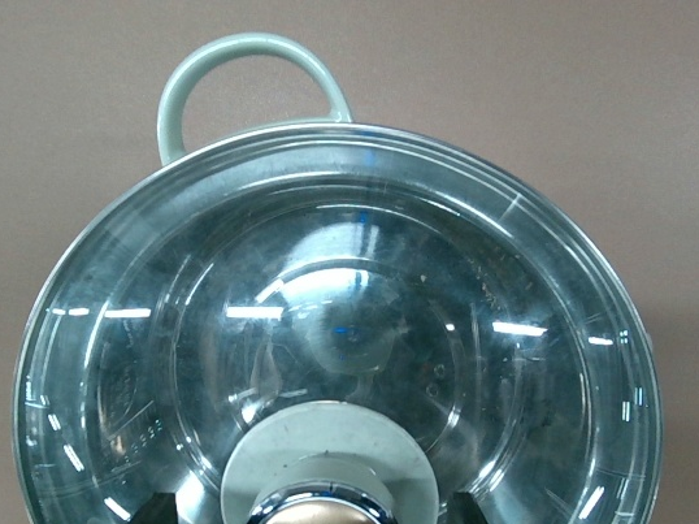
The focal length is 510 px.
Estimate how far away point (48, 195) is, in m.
0.31
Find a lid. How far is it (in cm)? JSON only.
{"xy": [356, 267], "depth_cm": 21.1}
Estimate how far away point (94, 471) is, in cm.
21.1
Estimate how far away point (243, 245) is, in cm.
20.3
